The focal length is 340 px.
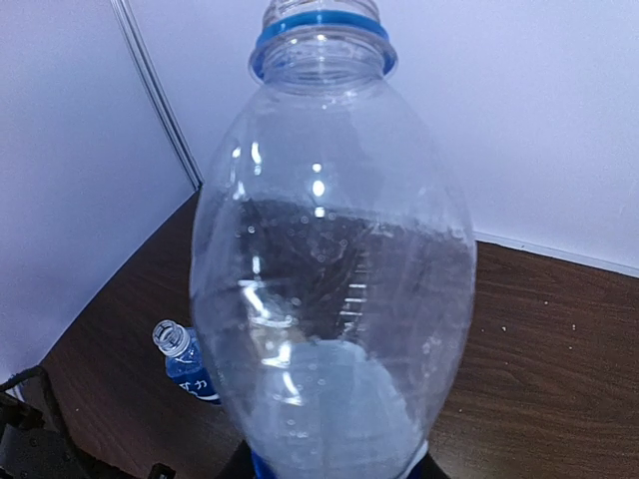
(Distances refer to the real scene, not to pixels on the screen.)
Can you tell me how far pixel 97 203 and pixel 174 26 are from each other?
433 millimetres

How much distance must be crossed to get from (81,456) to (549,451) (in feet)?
1.53

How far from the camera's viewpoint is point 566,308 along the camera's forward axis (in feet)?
1.35

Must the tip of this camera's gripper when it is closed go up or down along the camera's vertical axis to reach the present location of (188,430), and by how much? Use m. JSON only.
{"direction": "down", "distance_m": 0.218}

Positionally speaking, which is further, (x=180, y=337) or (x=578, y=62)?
(x=578, y=62)

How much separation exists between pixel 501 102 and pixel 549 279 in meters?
0.28

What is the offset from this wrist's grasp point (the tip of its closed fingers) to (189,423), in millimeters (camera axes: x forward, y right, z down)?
(315, -194, 210)

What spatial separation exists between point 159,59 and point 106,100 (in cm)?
15.6

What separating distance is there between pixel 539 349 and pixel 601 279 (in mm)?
187

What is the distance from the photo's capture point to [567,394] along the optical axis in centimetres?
32.6

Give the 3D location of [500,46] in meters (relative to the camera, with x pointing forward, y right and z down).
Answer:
(0.348, 0.227, -0.246)

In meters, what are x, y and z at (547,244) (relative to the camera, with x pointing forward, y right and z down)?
(0.504, 0.389, 0.013)

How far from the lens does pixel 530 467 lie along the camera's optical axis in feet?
0.92

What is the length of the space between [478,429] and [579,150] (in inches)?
15.71

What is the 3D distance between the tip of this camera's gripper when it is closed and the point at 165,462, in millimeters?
437

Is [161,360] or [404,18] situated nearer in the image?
[404,18]

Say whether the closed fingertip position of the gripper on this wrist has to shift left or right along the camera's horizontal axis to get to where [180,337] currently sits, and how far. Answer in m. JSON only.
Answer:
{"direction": "left", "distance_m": 0.133}

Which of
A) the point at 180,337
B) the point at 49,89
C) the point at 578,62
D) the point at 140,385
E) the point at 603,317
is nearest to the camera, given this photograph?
the point at 180,337

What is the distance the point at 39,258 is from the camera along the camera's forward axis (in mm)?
551

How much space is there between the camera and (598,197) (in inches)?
15.71

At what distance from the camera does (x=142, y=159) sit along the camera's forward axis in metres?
0.76

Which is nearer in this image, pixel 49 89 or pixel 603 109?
pixel 603 109

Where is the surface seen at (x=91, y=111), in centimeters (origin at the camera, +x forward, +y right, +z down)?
(60.1, -52.4, -28.4)

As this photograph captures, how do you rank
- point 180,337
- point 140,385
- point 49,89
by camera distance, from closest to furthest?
point 180,337, point 140,385, point 49,89

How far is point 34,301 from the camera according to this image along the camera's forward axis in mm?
546

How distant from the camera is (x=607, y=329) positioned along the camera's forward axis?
36.6 cm

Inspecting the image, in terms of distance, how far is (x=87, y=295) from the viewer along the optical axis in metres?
0.67
